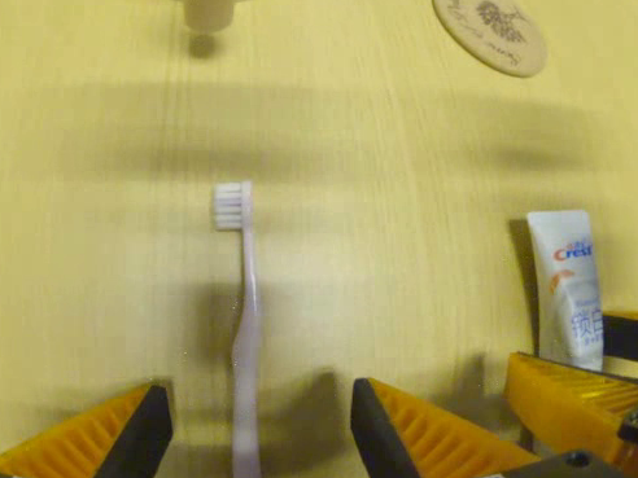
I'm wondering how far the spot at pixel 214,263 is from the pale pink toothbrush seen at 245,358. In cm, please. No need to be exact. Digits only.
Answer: 4
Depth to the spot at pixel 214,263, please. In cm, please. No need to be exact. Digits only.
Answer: 16
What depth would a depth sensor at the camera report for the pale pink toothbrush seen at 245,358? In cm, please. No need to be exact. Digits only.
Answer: 15
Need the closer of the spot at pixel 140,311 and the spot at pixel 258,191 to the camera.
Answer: spot at pixel 140,311
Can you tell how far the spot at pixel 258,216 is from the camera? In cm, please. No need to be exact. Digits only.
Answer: 17
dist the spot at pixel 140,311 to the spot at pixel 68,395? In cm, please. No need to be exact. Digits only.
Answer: 5
